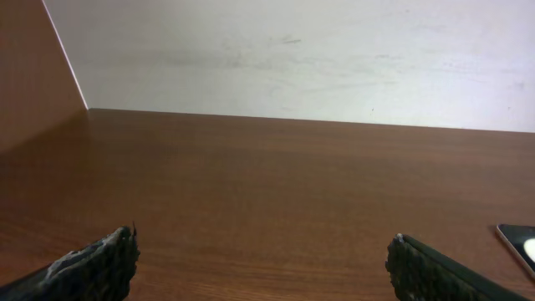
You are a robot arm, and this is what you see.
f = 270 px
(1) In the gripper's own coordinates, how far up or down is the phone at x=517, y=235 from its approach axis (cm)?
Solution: 15.9 centimetres down
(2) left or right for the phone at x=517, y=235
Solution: right
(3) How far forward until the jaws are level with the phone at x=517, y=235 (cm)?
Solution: 17.3 centimetres
